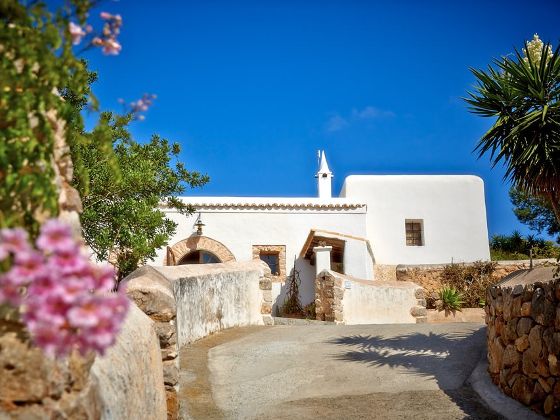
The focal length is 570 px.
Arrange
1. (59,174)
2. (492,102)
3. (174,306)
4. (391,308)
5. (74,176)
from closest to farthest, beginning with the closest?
(59,174) → (174,306) → (74,176) → (492,102) → (391,308)

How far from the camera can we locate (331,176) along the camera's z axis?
22.3 meters

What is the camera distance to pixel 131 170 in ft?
26.3

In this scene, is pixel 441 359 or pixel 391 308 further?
pixel 391 308

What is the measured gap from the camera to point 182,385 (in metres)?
7.45

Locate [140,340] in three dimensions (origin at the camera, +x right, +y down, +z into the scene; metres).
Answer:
(-0.99, 0.93, 4.00)

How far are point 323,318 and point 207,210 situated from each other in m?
6.83

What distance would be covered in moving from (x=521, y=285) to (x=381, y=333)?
4.13 metres

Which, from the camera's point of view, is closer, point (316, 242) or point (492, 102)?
point (492, 102)

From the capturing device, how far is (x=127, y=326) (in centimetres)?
384

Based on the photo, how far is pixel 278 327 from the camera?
1231 centimetres

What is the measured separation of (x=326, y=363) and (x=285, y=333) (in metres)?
2.50

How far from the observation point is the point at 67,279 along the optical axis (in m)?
1.48

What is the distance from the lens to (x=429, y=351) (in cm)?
933

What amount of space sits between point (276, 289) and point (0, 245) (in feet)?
58.3

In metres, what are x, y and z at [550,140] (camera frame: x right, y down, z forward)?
(3.70, -0.96, 7.87)

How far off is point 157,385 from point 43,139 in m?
2.91

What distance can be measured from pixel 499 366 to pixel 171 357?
4261mm

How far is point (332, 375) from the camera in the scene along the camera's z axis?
815cm

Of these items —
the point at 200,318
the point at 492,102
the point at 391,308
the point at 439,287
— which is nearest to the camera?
the point at 492,102

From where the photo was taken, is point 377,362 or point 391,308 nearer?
point 377,362

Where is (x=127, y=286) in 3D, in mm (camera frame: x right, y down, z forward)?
(-1521, 764, 5627)

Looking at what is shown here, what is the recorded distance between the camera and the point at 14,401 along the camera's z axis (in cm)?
210
